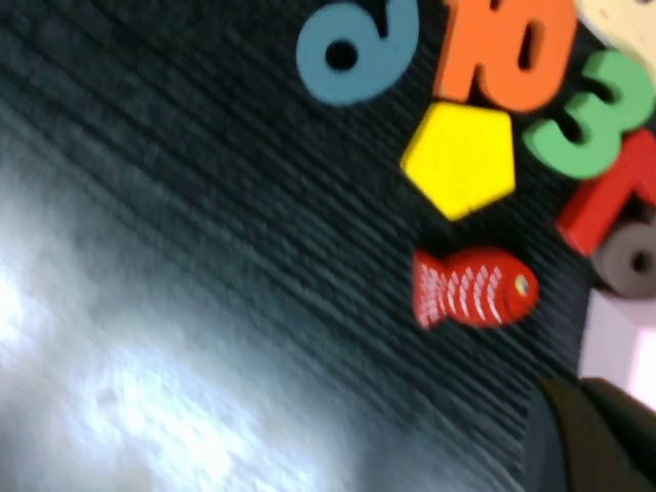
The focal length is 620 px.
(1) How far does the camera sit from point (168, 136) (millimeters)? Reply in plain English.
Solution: Around 211 mm.
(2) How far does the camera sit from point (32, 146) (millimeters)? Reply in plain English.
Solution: Around 208 mm.
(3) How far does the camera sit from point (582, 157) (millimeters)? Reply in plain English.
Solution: Around 208 mm.
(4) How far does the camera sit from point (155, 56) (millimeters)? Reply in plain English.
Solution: Around 202 mm.
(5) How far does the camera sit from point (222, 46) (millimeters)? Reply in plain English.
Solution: Around 201 mm.
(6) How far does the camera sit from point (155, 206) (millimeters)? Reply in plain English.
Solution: Around 215 mm.
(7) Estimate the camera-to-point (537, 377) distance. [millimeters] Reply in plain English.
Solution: I'd estimate 238 mm.
